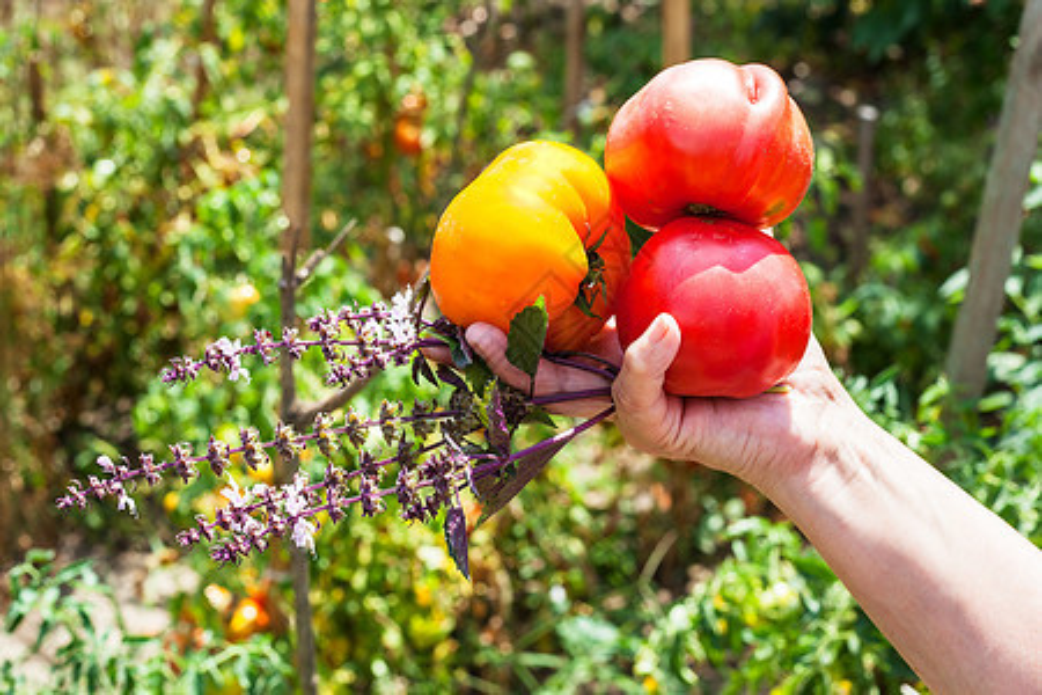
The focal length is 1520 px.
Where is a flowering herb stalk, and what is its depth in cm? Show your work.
Pixel: (362, 443)
Endpoints: (61, 499), (612, 374)
Apparent size = √((612 - 61)² + (499 - 374)²) = 565 px
Physical size ≈ 23.8 cm
Distance from the camera = focal length × physical size / apparent size = 1520 × 23.8 / 565 = 64.0 cm
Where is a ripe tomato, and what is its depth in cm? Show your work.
Pixel: (709, 147)
Endpoints: (605, 154), (809, 140)
Apparent size = √((809 - 605)² + (154 - 140)²) = 204 px
Physical size ≈ 9.2 cm
Distance from the camera = focal length × physical size / apparent size = 1520 × 9.2 / 204 = 68.5 cm
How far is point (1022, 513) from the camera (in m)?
0.882
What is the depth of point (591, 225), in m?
0.703
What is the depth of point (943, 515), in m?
0.686
